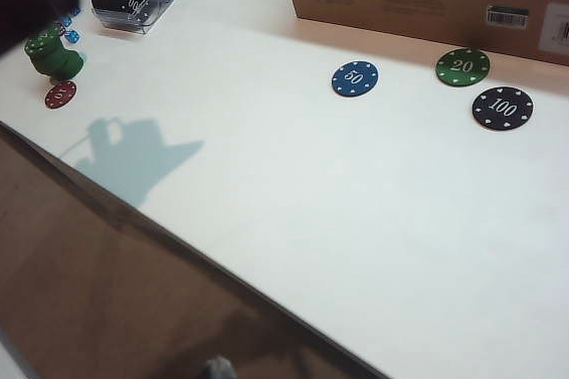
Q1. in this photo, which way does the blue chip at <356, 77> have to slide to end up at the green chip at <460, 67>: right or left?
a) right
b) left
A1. a

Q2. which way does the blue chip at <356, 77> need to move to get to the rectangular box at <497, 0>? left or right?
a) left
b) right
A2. b

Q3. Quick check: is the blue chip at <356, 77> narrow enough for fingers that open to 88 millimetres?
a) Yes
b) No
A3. a

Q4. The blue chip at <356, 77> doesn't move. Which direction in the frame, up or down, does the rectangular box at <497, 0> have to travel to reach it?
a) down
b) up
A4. a

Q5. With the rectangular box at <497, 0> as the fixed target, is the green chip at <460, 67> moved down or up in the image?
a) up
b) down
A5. a

